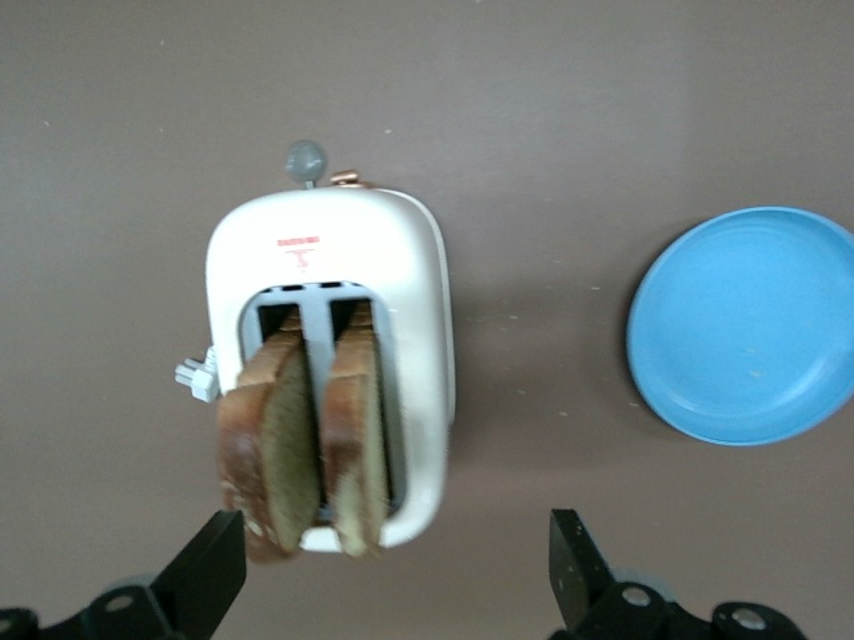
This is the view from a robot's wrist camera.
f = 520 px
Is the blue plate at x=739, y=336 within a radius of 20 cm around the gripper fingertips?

no

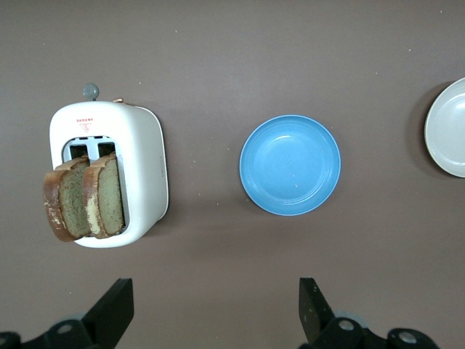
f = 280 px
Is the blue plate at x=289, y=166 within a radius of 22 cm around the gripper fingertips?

no

